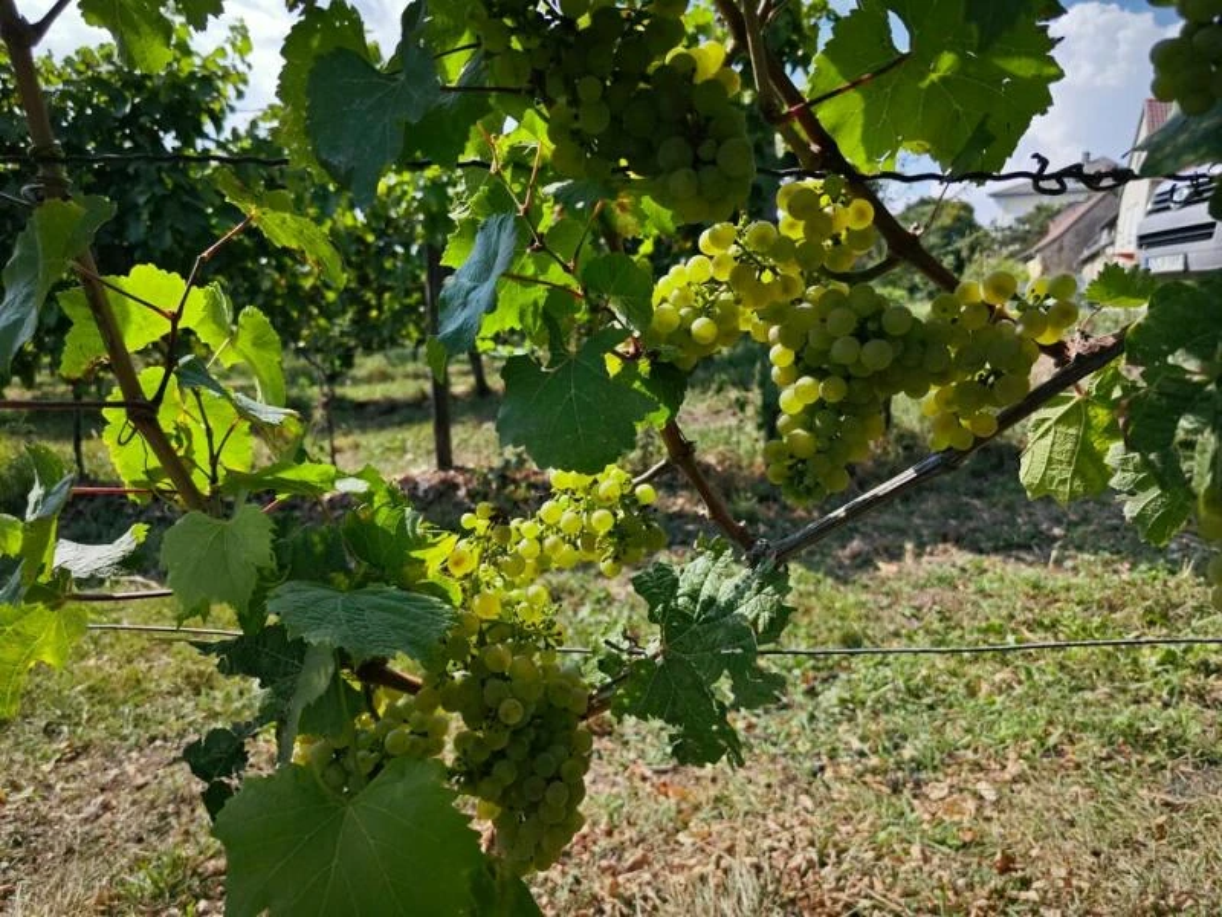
The distance between the lens and the grape stem at <946, 457> is 68.8 cm.
Looking at the surface at <707, 103> and the grapevine leaf at <704, 651>, the one further back is the grapevine leaf at <704, 651>.
Of the surface at <594, 392> and the surface at <1176, 399>, the one in front from the camera's view is the surface at <1176, 399>.
From the viewpoint of this photo, the green grape bunch at <850, 335> is 64.5 cm away.
The green grape bunch at <850, 335> and the grapevine leaf at <704, 651> are 21.6 cm apart.
The distance from the camera to the surface at <384, 135> is 60.9 cm.
